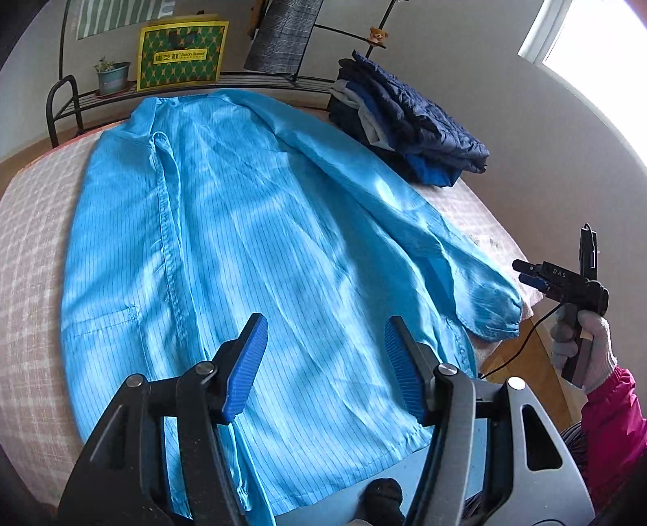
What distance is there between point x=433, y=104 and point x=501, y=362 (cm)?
Around 91 cm, point to point.
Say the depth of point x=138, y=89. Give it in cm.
Its depth is about 59 cm.
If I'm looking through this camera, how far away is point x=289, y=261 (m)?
It's 0.27 m away.
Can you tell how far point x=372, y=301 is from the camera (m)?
Roughly 0.27 m from the viewpoint.
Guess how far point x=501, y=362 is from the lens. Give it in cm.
74 cm.
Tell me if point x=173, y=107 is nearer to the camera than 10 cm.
no
